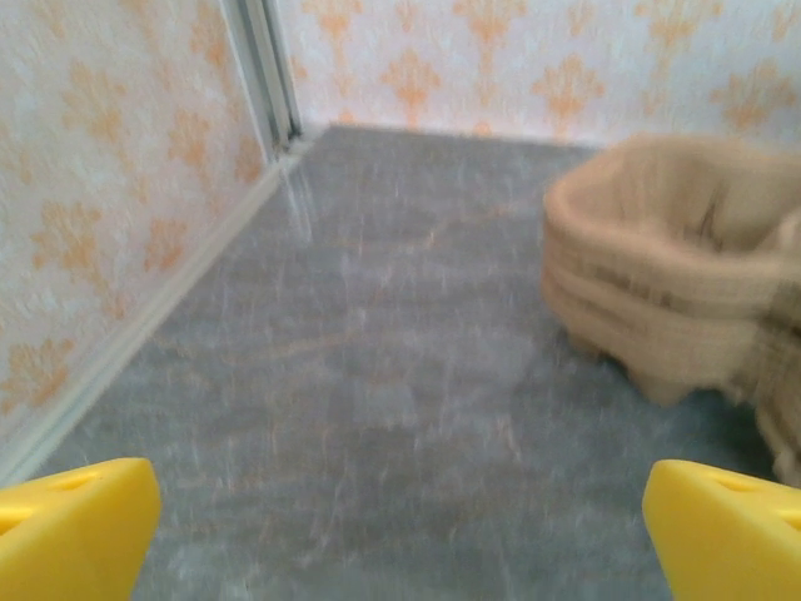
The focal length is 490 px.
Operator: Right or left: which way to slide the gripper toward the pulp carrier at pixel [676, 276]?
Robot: right
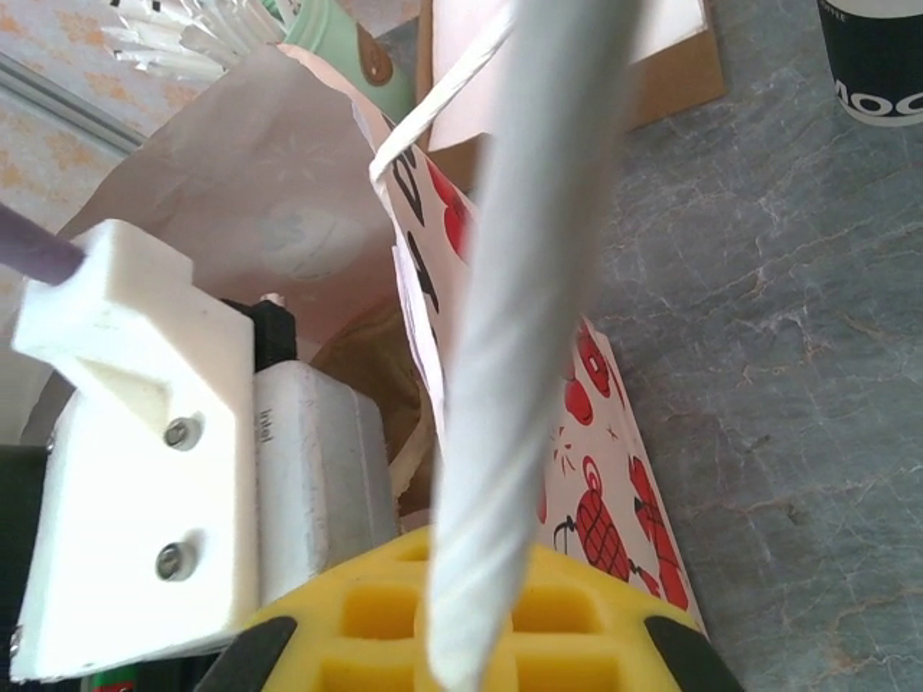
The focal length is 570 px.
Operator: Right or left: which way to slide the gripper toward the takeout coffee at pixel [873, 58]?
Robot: right
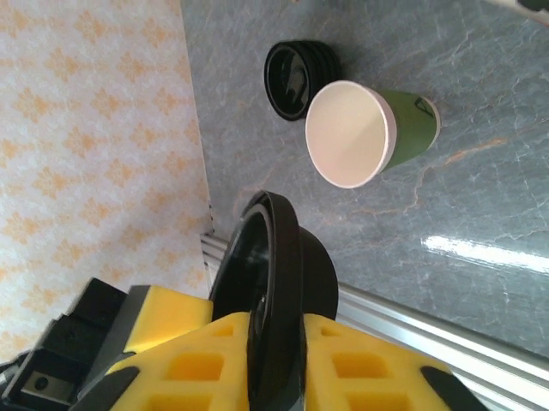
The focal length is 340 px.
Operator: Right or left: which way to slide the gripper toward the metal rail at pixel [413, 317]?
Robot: right
